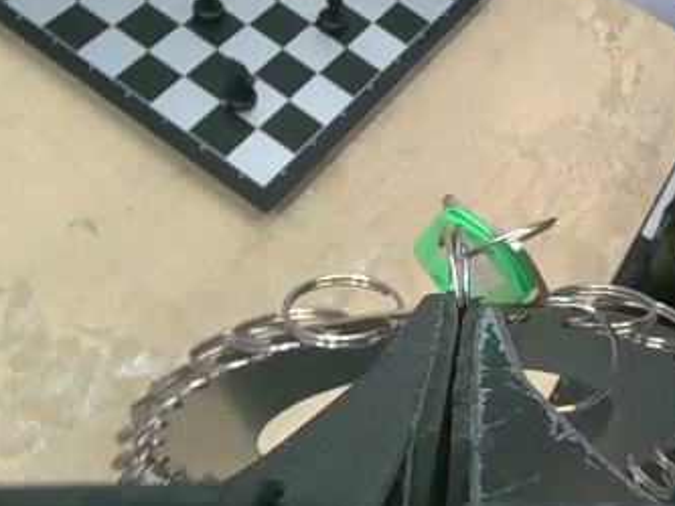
estimated depth of the point at (130, 136):
67.5 cm
depth to the point at (199, 233):
64.5 cm
the point at (282, 199)–the point at (65, 472) distance:
22.5 cm
